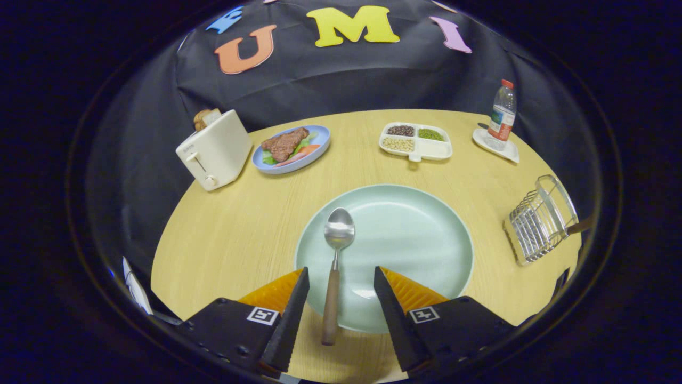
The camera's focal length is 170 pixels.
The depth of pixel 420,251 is 177 millimetres.
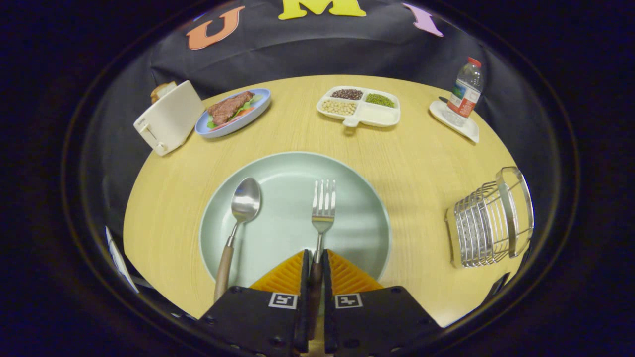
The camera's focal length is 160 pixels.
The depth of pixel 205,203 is 185 millimetres.
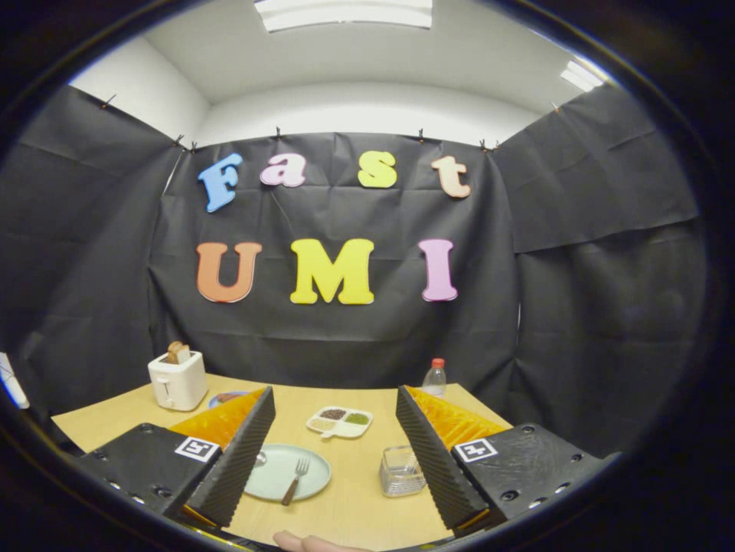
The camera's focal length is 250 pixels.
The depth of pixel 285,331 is 986 millimetres.
